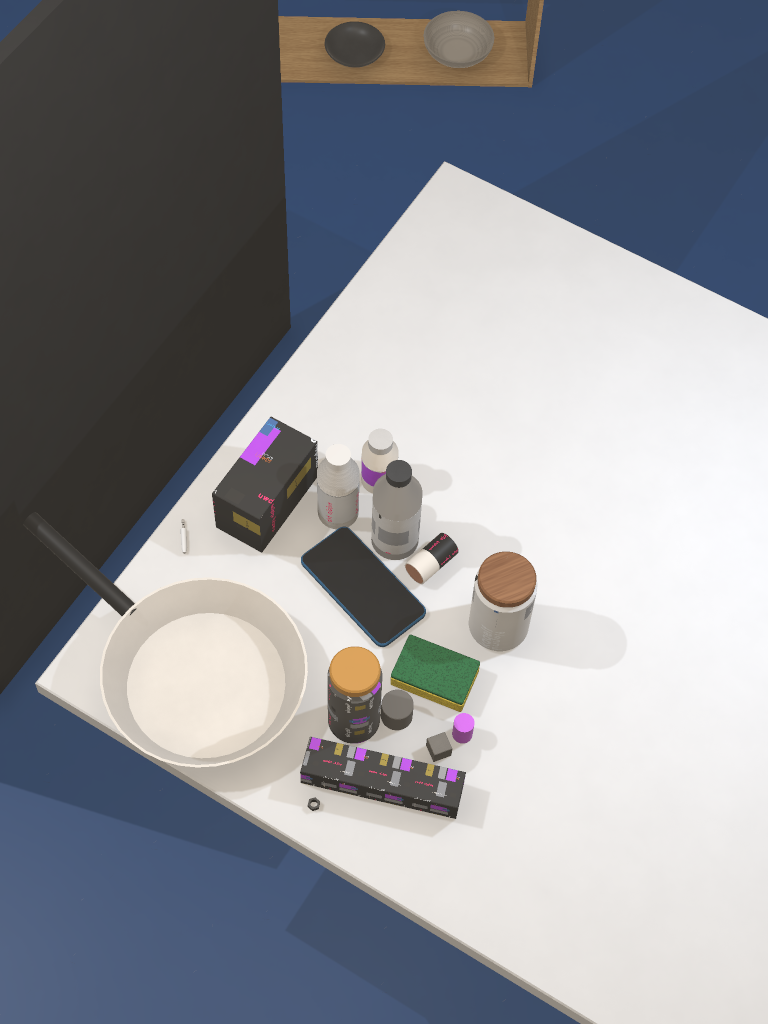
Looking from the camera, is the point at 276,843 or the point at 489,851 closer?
the point at 489,851

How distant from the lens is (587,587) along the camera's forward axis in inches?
84.22

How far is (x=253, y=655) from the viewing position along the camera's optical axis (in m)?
2.080

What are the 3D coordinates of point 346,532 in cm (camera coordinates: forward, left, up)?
(216.0, 4.6, -2.5)

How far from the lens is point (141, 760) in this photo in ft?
8.805

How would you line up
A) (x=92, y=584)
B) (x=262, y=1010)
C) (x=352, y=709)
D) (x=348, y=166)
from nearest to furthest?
(x=352, y=709) < (x=92, y=584) < (x=262, y=1010) < (x=348, y=166)

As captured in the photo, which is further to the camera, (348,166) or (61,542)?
(348,166)

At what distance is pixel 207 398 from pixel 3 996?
3.273 ft

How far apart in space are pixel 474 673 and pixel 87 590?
0.973m

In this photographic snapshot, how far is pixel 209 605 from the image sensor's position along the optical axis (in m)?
2.100

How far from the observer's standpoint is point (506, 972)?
6.277 feet

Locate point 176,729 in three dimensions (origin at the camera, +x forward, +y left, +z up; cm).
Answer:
(203.1, 24.1, -25.2)

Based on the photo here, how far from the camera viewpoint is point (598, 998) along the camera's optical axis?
1894 mm

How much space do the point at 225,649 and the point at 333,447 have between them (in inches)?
10.73

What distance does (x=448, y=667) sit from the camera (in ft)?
6.732

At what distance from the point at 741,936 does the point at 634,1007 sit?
5.77 inches

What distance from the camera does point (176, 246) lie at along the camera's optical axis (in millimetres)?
2508
